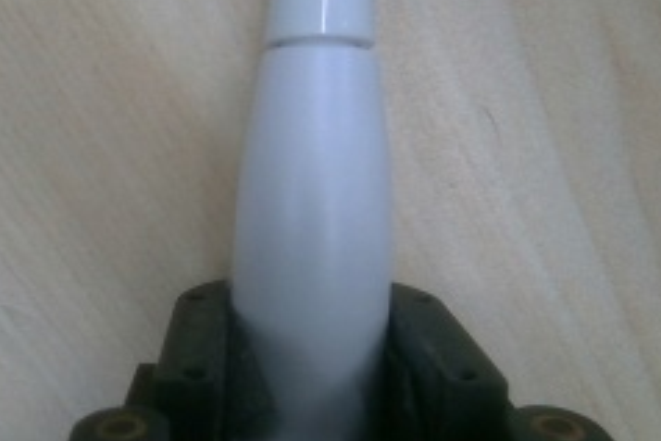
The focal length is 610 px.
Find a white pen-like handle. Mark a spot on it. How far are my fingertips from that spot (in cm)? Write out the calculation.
Where the fingertips would meet: at (293, 323), depth ≈ 11.2 cm
White pen-like handle: at (309, 275), depth ≈ 8.1 cm
Forward = object depth - fingertip depth = 8.1 - 11.2 = -3.1 cm
Right of the fingertips ≈ 0.0 cm
Down from the fingertips ≈ -0.8 cm
Distance = √(forward² + right² + down²) = √((-3.1)² + 0.0² + (-0.8)²) = 3.2 cm
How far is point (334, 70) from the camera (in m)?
0.08
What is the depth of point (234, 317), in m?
0.09
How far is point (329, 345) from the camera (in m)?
0.08
